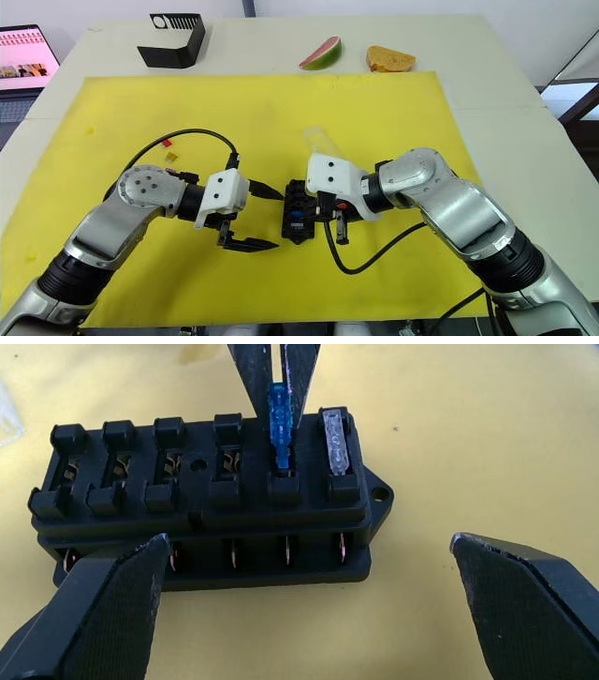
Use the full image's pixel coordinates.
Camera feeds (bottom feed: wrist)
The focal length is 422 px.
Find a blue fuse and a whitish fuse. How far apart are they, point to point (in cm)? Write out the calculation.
Blue fuse: at (279, 419), depth ≈ 9.6 cm
Whitish fuse: at (335, 444), depth ≈ 10.2 cm
Offset in the image plane ≈ 1.5 cm
Depth offset = 10.2 - 9.6 = 0.6 cm
Distance = √(offset in the image plane² + depth offset²) = √(1.5² + 0.6²) = 1.6 cm
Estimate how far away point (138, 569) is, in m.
0.083
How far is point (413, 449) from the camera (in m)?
0.137
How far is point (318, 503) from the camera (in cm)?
10.0
